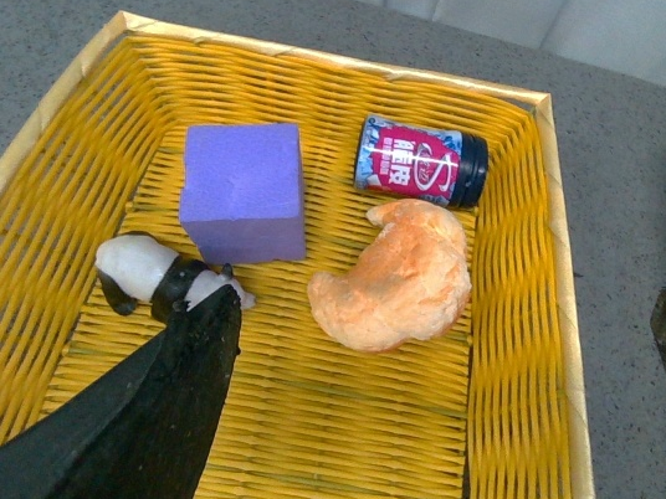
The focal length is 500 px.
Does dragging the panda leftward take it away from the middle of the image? Yes
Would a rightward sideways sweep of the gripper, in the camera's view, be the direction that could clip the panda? No
